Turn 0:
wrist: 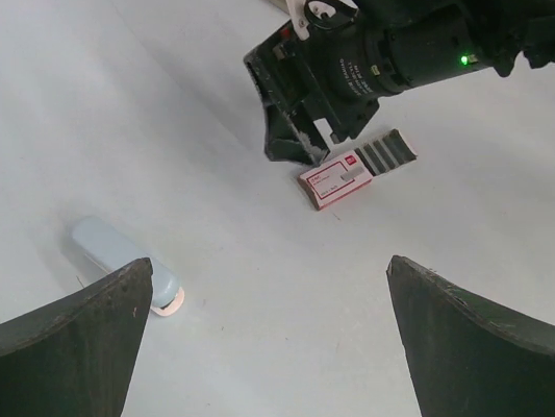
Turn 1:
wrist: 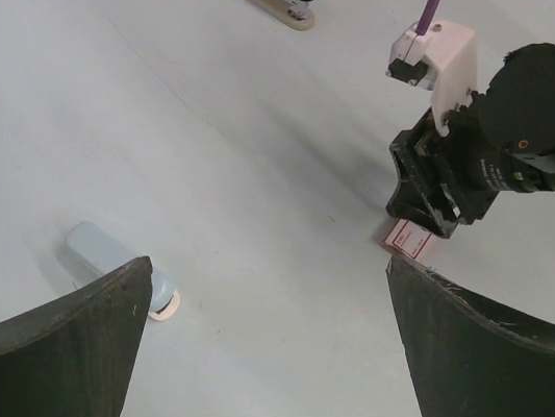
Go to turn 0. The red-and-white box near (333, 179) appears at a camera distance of 411 mm.
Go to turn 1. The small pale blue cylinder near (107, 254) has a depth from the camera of 347 mm.
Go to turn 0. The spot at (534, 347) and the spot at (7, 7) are 559 mm apart.
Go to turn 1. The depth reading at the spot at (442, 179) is 324 mm.
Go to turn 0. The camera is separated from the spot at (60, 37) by 435 mm.
